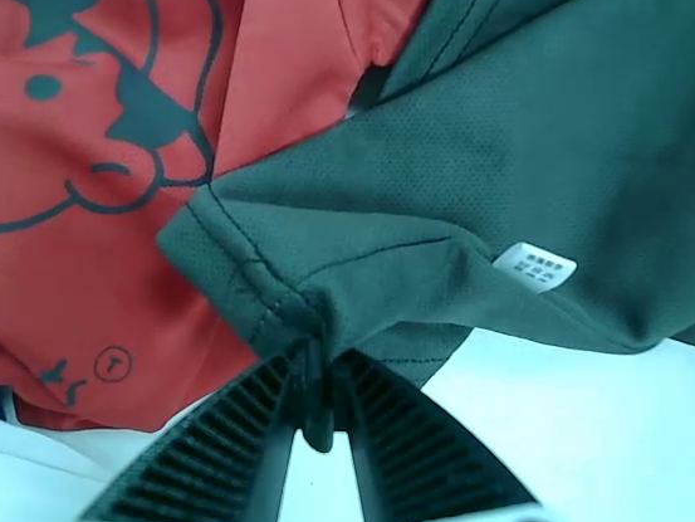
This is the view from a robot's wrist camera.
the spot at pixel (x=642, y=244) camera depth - 164 millimeters.
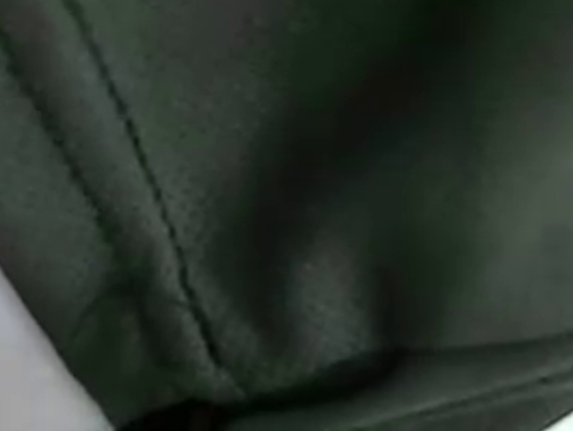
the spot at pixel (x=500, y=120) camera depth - 99 millimeters.
